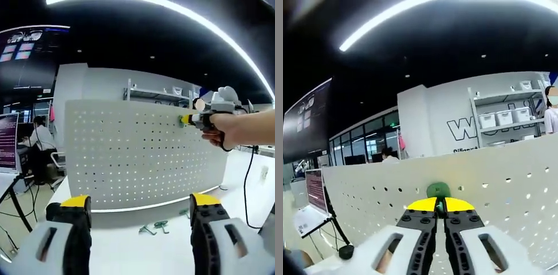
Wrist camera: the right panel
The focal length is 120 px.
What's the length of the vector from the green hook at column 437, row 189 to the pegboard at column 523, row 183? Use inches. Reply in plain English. Straight-line distance, the green hook at column 437, row 189 to the pegboard at column 523, row 183: 3.7 inches.
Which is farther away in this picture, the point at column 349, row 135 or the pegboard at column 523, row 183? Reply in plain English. Comparing the point at column 349, row 135 with the pegboard at column 523, row 183, the object at greater depth is the point at column 349, row 135.
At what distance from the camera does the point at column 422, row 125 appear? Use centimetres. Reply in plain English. Looking through the camera, the point at column 422, row 125 is about 263.8 centimetres away.
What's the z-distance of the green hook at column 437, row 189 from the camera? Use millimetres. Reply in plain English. Relative to the camera, the green hook at column 437, row 189 sits at a depth of 118 millimetres.
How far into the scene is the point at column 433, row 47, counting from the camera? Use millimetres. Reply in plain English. The point at column 433, row 47 is at a depth of 1664 millimetres.
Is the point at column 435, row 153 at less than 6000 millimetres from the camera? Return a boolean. true
